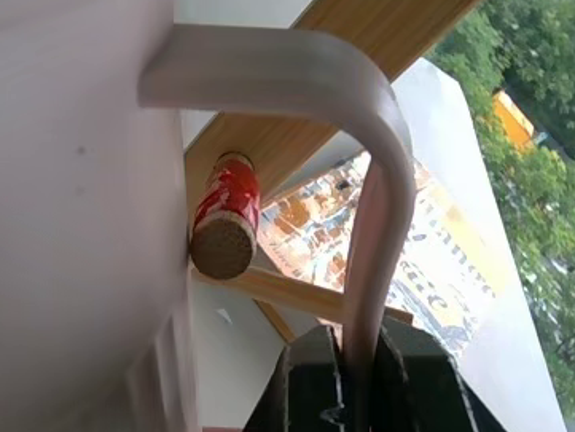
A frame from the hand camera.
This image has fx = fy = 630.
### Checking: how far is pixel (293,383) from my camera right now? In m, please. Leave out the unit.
0.075

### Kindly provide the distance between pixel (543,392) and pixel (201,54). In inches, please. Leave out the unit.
19.9

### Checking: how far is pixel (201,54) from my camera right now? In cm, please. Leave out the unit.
7.1

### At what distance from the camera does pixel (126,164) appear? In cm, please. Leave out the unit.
7.0

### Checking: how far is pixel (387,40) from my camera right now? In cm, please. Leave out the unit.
18.7

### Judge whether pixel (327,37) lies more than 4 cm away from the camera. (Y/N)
Y

